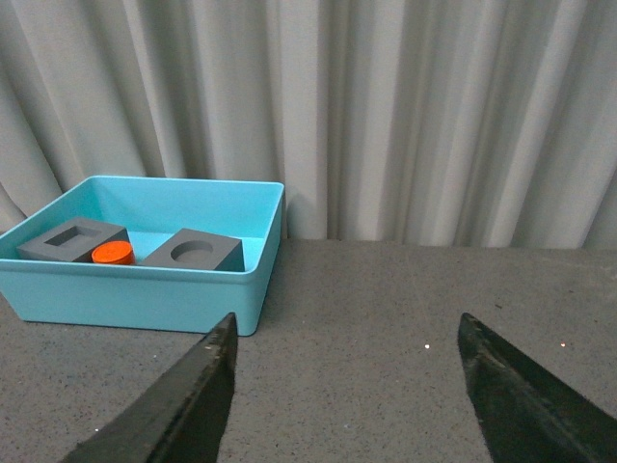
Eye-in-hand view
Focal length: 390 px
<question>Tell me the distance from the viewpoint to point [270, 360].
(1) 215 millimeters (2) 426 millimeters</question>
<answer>2</answer>
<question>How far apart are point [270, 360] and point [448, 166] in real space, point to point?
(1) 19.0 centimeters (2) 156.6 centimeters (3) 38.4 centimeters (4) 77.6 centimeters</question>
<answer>3</answer>
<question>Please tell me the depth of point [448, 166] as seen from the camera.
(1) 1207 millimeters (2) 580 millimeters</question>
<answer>2</answer>
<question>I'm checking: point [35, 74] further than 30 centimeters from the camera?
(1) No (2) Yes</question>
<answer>2</answer>
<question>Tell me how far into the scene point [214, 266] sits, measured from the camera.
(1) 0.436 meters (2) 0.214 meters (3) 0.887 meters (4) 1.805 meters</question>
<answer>1</answer>
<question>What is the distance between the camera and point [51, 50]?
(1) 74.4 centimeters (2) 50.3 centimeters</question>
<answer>2</answer>
